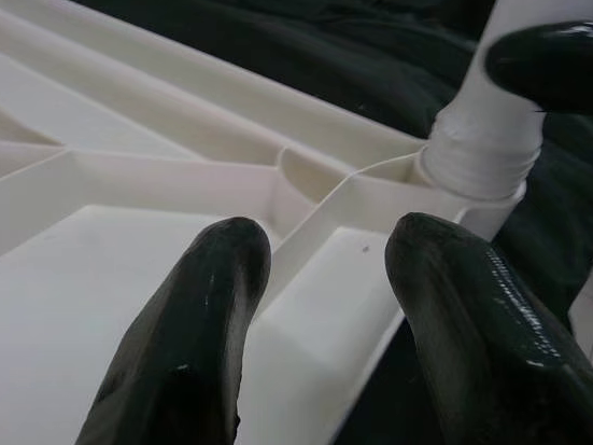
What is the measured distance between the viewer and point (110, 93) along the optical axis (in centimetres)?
27.5

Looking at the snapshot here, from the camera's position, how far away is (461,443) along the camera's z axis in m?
0.066

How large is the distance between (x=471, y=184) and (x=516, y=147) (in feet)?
0.075

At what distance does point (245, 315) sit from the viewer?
8.0cm

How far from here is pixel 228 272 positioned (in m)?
0.073

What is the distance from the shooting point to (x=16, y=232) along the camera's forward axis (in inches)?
7.09

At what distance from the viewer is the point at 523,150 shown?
0.179 metres

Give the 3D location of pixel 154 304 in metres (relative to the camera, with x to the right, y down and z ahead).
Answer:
(-0.022, 0.013, 0.067)

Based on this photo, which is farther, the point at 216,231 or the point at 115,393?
the point at 216,231

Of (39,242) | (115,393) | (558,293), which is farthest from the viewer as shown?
(558,293)

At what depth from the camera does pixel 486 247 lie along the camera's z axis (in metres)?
0.075

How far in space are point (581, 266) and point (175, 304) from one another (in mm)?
267

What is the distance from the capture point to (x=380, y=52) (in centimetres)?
47.2

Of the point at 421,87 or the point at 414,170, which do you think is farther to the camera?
the point at 421,87

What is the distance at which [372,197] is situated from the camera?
200 millimetres

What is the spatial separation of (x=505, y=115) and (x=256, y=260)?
129mm

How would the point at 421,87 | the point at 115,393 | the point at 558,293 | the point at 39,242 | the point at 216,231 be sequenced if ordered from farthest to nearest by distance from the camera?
the point at 421,87
the point at 558,293
the point at 39,242
the point at 216,231
the point at 115,393

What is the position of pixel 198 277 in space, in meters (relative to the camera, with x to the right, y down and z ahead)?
(-0.015, 0.009, 0.069)

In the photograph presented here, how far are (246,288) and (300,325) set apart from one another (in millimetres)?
83

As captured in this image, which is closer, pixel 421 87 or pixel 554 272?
pixel 554 272

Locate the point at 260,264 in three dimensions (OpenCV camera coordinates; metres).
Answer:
(-0.008, 0.009, 0.094)

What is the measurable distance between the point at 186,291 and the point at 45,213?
0.509 feet
